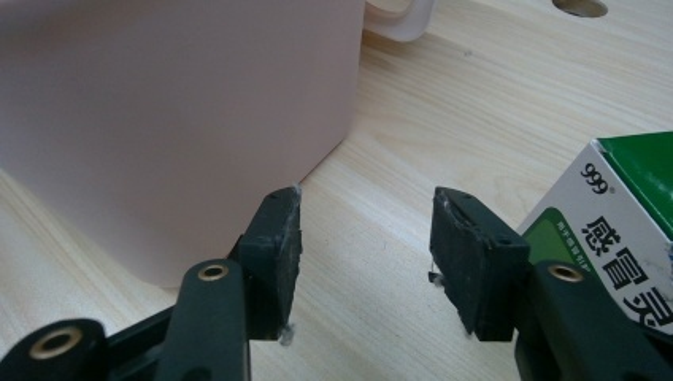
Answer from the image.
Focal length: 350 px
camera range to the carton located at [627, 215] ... 102 millimetres.
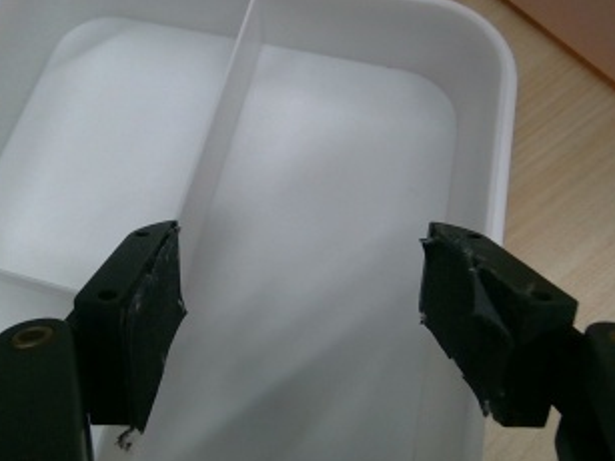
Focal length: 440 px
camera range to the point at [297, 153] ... 146 millimetres.
